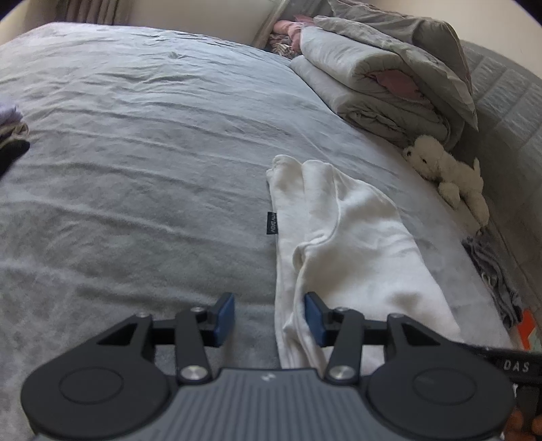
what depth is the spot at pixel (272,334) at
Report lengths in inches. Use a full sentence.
The depth of the spot at pixel (272,334) is 6.1 in.
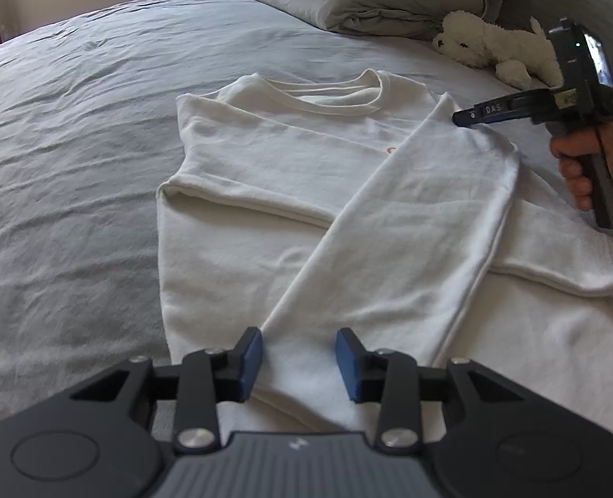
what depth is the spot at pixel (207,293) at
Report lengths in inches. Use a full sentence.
The depth of the spot at pixel (207,293) is 6.6 in.
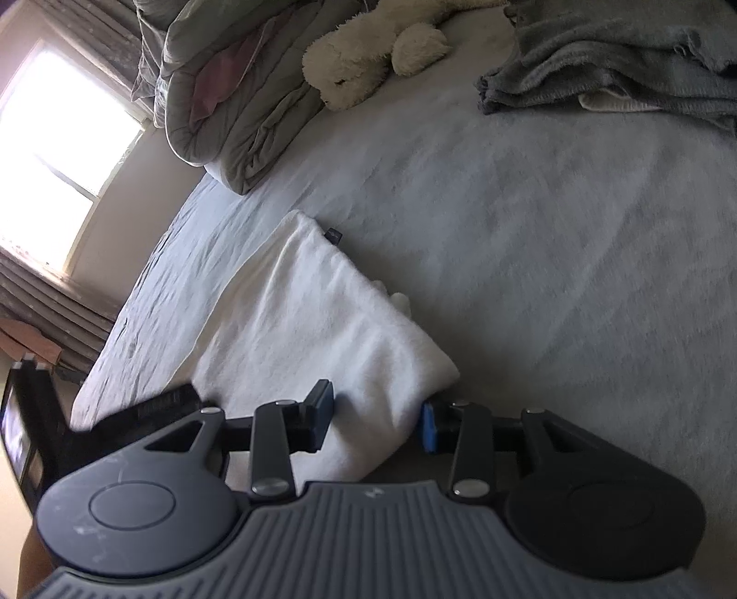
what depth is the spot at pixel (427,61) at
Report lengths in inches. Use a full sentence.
The depth of the spot at pixel (427,61) is 11.9 in.
